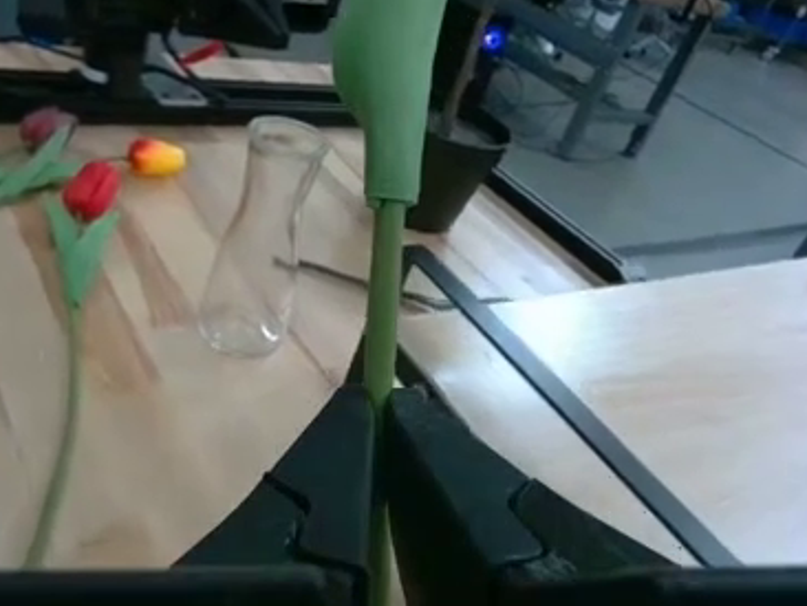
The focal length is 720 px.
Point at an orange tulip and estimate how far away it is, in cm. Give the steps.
Pixel: (155, 157)
Edges: (128, 158), (186, 158)
Span in pixels = 186 - 128 = 58 px
True span: about 4.8 cm
Distance from the camera = focal length * true span / span in pixels = 720 * 4.8 / 58 = 59.6 cm
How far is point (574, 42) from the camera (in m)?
3.56
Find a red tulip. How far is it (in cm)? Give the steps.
Pixel: (91, 190)
Edges: (70, 213), (115, 168)
Span in pixels = sqrt((115 - 70)^2 + (213 - 168)^2) = 64 px
True span: about 4.7 cm
Distance from the camera = focal length * true span / span in pixels = 720 * 4.7 / 64 = 52.9 cm
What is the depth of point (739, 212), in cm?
361.5
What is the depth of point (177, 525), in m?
0.35
